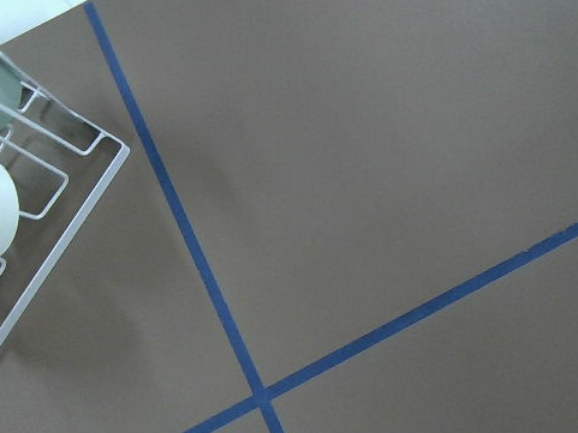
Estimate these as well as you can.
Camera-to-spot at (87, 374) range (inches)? Approximately 17.7 inches.
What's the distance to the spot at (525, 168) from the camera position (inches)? It's about 17.2 inches away.
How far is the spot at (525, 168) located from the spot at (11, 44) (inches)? Just about 18.6 inches.
